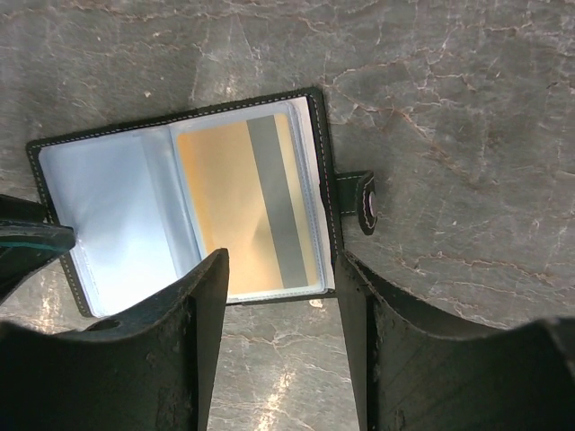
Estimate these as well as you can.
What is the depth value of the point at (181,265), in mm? 183
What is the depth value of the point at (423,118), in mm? 157
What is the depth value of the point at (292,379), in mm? 203
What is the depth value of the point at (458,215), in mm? 166
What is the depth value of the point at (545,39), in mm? 143
